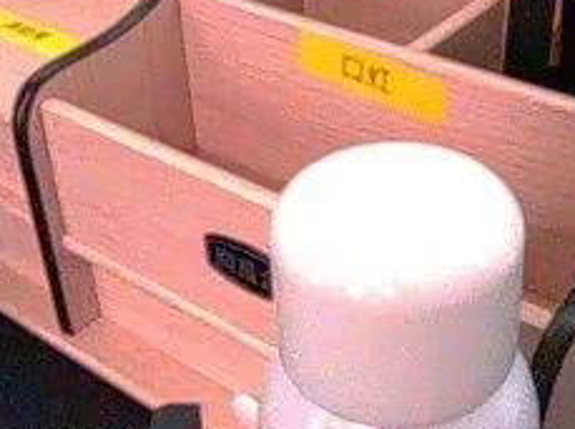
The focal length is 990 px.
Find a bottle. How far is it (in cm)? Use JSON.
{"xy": [397, 410], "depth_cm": 13.3}
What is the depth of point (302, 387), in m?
0.14
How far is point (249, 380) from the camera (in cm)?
28.0
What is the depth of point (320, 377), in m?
0.14
